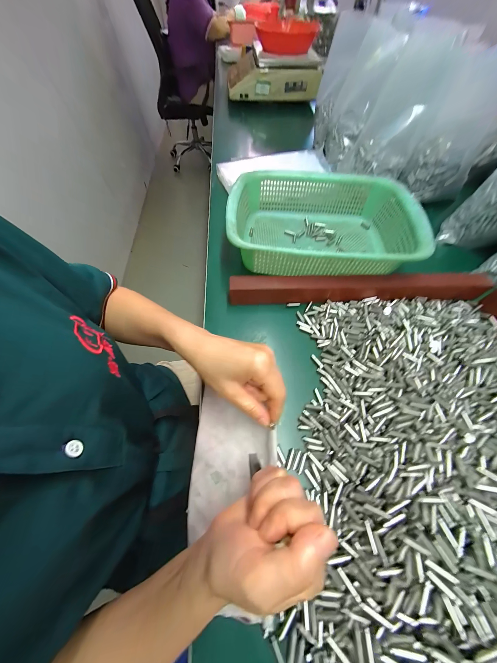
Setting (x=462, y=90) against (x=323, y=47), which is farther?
(x=323, y=47)

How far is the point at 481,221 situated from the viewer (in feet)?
1.217

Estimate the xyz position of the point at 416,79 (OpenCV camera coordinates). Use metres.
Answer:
(0.295, -0.442, 0.372)

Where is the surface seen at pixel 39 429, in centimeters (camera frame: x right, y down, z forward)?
(-12.4, 5.8, 12.6)

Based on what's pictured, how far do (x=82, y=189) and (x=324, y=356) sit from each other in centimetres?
170.2

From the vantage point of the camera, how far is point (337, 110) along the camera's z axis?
0.532 m

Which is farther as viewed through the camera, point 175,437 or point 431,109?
point 431,109

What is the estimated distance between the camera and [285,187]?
0.411 metres

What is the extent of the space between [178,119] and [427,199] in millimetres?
2337

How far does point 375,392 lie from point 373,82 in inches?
25.30

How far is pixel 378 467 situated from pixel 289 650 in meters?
0.156

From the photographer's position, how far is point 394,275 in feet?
1.064

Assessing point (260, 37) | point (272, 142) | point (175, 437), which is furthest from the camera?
point (272, 142)

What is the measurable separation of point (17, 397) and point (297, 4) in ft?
6.793

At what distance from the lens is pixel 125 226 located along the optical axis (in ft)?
4.682

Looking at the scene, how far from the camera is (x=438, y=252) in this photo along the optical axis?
42.6 centimetres

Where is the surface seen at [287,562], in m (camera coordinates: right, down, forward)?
(0.021, 0.127, 0.116)

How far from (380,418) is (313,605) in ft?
0.549

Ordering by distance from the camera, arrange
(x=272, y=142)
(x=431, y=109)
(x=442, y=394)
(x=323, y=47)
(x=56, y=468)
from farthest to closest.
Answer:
(x=323, y=47), (x=272, y=142), (x=431, y=109), (x=442, y=394), (x=56, y=468)

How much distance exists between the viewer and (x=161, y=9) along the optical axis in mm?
1363

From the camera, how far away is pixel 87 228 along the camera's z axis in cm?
140.8

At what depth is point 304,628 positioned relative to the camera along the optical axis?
0.170 metres

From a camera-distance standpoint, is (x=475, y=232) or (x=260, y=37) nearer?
(x=475, y=232)
